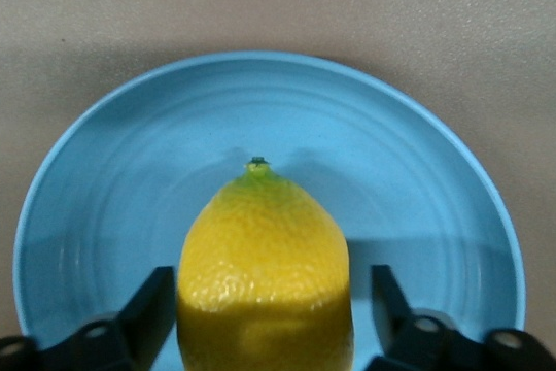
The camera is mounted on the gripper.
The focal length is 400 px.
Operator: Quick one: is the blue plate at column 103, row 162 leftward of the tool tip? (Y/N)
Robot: Y.
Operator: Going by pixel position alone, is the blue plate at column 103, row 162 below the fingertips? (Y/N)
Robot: N.
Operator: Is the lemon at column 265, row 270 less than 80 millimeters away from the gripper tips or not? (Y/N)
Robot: Y.
